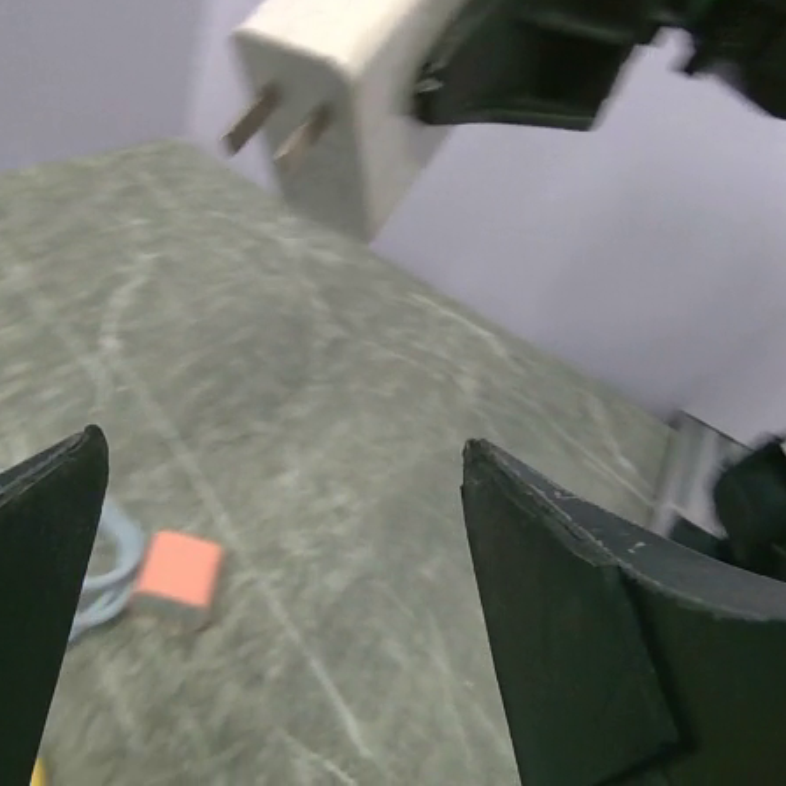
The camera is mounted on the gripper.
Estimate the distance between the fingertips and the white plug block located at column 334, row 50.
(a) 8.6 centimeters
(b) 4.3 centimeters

a

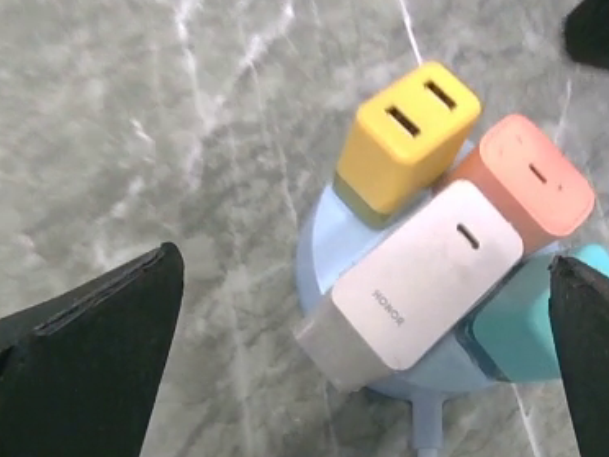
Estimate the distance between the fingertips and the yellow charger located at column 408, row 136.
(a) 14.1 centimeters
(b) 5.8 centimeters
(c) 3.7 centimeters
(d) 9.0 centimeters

b

